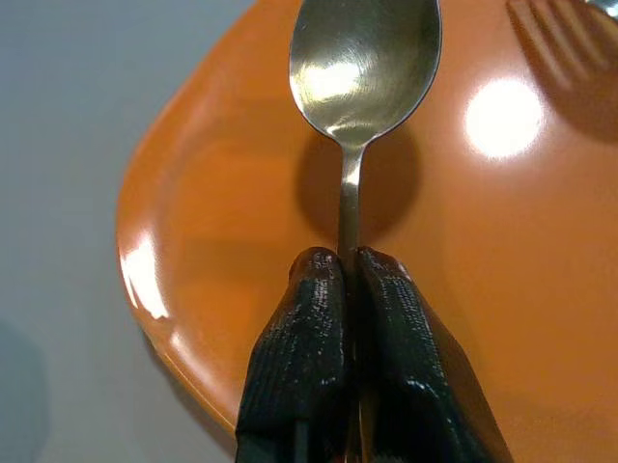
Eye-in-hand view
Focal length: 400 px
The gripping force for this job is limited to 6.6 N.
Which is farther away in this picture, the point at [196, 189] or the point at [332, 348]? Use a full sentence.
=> Measured from the camera, the farther of the point at [196, 189] and the point at [332, 348] is the point at [196, 189].
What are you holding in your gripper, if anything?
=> You are holding a metal spoon by its handle between your black fingers.
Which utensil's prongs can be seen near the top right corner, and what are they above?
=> The fork's prongs, or their reflection, appear over the orange plate.
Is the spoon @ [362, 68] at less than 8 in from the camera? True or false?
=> True
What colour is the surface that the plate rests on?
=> The surface under the plate is grey.
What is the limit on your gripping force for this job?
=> Your gripping force is limited to 6.6 N.
